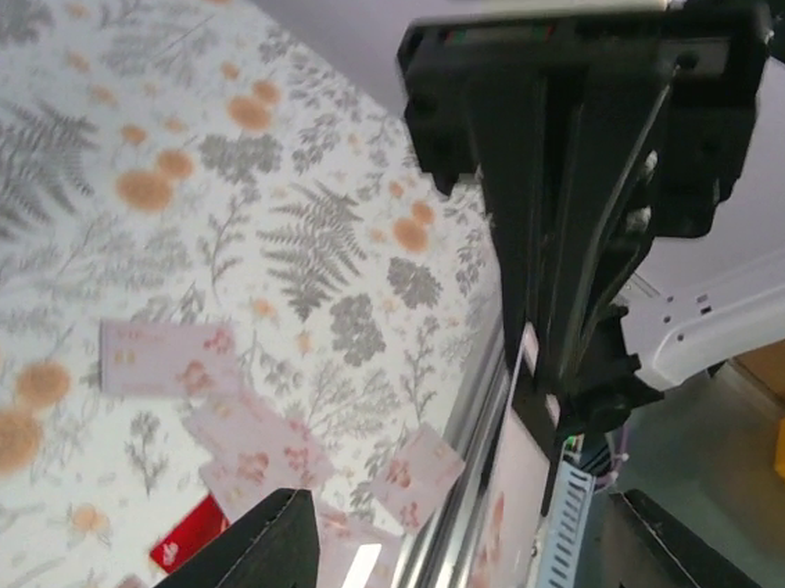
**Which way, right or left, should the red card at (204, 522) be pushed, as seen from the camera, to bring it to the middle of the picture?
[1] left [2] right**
[2]

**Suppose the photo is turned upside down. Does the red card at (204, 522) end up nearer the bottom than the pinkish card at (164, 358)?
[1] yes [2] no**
[2]

